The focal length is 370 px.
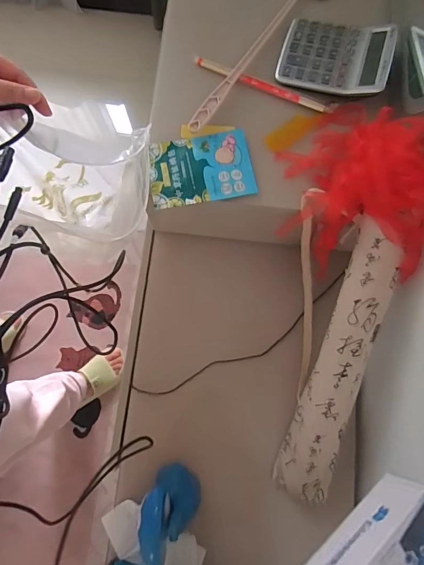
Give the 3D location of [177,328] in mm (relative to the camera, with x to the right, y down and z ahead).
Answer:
(-64, 84, 712)

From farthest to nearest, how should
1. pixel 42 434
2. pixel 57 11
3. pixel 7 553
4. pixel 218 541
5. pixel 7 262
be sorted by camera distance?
1. pixel 57 11
2. pixel 7 553
3. pixel 42 434
4. pixel 218 541
5. pixel 7 262

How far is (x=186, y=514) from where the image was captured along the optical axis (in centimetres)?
57.7

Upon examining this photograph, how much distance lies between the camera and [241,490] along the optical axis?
650 millimetres

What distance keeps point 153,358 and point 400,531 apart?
44.1 centimetres

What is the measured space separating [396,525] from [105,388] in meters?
1.019

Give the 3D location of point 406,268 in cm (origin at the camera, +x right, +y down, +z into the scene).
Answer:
(28.1, -2.2, 53.5)

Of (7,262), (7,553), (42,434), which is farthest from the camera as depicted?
(7,553)

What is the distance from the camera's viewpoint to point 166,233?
730 millimetres

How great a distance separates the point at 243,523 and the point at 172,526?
0.586 ft

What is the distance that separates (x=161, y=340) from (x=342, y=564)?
428 mm

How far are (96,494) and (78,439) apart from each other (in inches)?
6.90

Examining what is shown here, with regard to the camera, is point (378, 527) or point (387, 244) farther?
point (387, 244)

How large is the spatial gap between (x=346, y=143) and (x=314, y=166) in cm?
6.0

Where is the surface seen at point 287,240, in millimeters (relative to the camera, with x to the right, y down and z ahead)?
(146, -84, 718)

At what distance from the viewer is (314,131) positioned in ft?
1.897

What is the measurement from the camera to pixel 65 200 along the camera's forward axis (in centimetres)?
75.0

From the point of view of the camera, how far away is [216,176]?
0.559 meters

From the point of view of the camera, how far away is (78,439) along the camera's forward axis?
49.78 inches

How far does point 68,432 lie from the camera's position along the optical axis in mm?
1267

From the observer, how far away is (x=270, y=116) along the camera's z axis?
600 mm

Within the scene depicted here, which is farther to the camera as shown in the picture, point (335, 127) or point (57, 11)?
point (57, 11)

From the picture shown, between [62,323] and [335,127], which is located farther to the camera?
[62,323]
